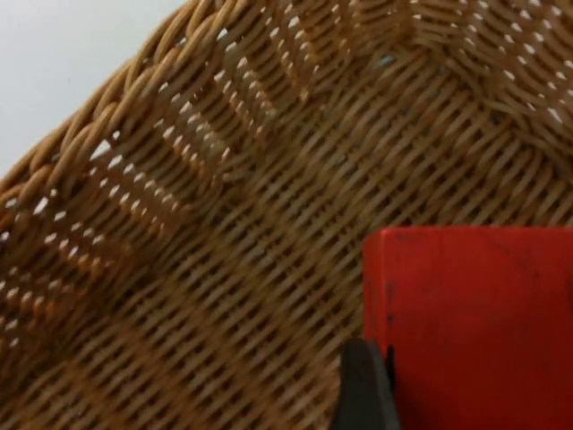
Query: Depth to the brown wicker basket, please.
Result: 209 millimeters
